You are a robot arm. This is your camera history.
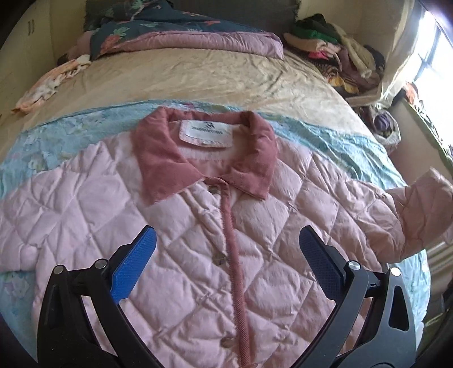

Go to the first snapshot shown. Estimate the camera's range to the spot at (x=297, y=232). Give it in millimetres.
212mm
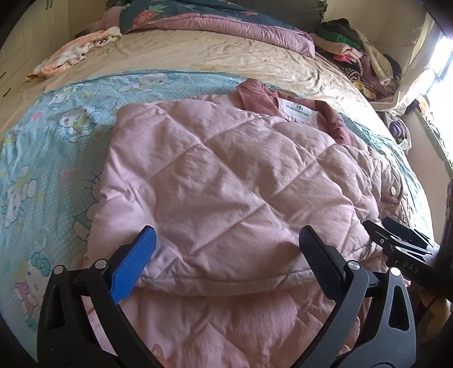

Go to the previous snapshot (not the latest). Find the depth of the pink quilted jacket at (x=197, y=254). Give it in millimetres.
182mm
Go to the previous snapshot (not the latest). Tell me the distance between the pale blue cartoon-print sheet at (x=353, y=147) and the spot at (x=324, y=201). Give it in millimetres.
317mm
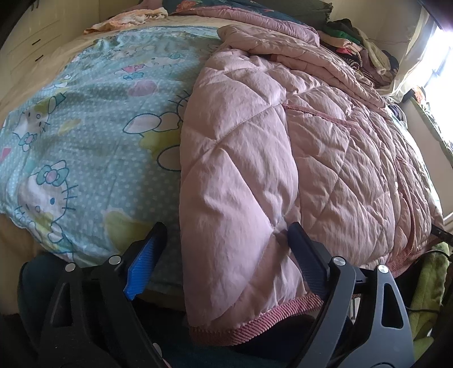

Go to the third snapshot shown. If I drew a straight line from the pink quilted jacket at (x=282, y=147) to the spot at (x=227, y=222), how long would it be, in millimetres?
72mm
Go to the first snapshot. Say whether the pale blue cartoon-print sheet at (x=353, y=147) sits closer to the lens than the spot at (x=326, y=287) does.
no
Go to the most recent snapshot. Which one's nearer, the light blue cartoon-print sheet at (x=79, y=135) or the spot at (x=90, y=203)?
the spot at (x=90, y=203)
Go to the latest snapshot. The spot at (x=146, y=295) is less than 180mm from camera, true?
yes
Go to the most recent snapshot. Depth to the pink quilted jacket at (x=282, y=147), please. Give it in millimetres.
122mm
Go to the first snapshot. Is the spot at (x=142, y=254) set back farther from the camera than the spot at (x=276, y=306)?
no
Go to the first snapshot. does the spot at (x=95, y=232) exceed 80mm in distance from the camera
yes
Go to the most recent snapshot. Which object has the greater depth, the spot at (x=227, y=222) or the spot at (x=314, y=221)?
the spot at (x=314, y=221)
